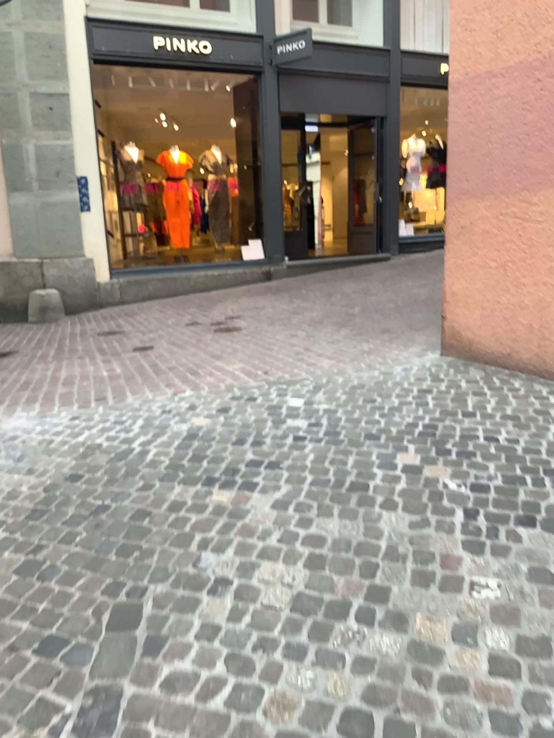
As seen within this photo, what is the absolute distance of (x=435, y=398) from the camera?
367cm

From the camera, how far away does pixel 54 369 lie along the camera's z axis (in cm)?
477

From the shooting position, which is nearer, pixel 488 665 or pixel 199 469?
pixel 488 665

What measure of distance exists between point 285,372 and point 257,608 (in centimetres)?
236

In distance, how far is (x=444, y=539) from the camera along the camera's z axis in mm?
2348

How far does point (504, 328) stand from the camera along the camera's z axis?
403 centimetres

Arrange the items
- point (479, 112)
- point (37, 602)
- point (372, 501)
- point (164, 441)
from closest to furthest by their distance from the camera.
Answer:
1. point (37, 602)
2. point (372, 501)
3. point (164, 441)
4. point (479, 112)

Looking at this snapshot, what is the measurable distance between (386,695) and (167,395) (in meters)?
2.57

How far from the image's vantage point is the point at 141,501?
2762 millimetres

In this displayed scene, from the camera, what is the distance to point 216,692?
5.81ft

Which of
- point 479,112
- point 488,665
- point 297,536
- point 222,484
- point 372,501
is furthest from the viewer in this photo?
point 479,112

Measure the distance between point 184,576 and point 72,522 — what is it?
25.8 inches

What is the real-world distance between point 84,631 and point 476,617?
1.27m

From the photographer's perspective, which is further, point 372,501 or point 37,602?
point 372,501

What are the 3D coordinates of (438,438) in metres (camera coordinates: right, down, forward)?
(0.82, 0.39, 3.15)

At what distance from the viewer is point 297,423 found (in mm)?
3436

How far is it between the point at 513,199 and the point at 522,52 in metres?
0.83

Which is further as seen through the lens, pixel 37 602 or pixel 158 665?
pixel 37 602

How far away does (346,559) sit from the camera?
2.29 metres

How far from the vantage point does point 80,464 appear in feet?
10.3

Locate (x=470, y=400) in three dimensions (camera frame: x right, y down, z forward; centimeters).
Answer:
(112, 23, 359)

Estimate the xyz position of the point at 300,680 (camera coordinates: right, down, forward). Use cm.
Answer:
(7, 92, 178)

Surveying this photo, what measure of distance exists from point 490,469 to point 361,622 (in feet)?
3.72
